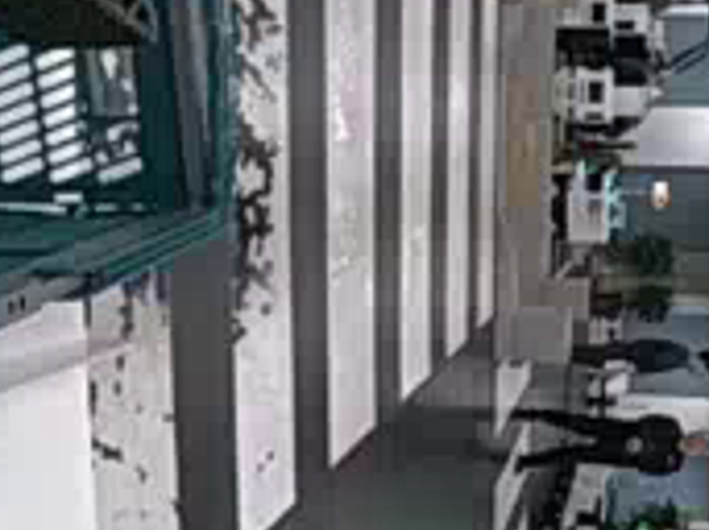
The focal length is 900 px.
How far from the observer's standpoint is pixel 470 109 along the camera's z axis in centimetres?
535.9

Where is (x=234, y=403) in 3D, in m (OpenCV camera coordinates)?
(-0.324, 0.389, 2.564)

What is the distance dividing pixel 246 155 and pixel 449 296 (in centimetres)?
266.0

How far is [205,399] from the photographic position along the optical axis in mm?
2392

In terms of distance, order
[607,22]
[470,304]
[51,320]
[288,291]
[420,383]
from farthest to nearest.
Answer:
[607,22]
[470,304]
[420,383]
[288,291]
[51,320]

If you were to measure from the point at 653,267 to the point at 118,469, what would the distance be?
1234.4 cm

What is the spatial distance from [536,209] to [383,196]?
3.89 meters

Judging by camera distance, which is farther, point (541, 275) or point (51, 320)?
point (541, 275)

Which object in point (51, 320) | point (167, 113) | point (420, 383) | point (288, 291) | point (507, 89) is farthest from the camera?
point (507, 89)

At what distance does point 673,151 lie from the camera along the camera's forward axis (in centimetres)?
1308.7

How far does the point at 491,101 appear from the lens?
6.06 metres

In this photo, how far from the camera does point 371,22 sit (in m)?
3.56

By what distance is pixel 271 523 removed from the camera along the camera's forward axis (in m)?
2.82

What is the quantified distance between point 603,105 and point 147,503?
7817 millimetres

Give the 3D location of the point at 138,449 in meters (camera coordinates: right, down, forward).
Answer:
(-0.478, 0.421, 2.114)

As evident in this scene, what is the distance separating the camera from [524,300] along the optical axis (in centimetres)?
708.0

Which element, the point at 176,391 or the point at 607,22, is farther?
the point at 607,22

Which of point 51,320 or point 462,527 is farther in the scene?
point 462,527

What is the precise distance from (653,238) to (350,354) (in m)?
10.77

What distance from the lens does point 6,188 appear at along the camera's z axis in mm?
480

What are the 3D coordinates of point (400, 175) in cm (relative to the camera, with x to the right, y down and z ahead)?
(21.3, -39.1, 400.4)

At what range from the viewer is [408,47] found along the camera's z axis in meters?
4.08

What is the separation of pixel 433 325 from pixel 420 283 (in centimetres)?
37.4
